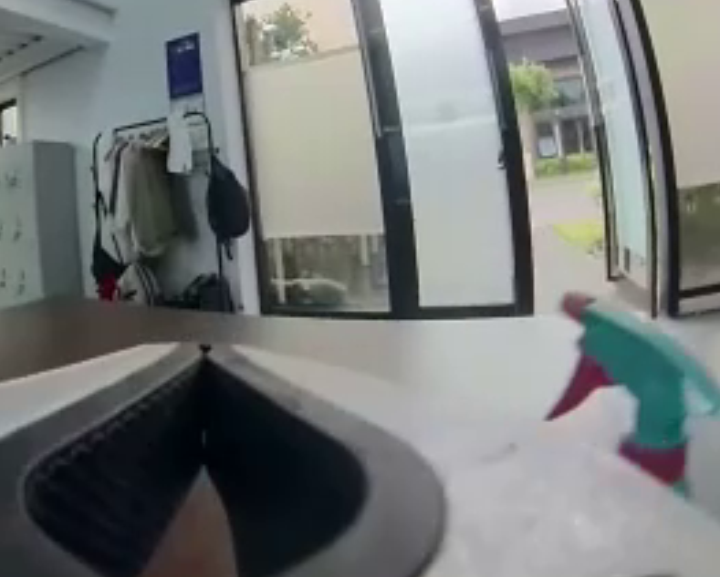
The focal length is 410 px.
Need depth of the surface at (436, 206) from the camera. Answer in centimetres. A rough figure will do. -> 257cm.
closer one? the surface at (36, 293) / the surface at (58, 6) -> The surface at (58, 6).
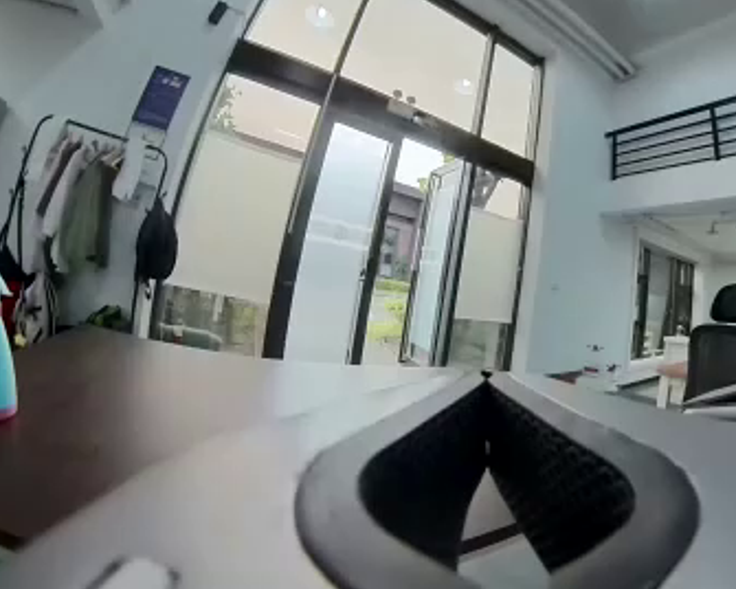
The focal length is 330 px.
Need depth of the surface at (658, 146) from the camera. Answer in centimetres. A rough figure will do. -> 281cm.
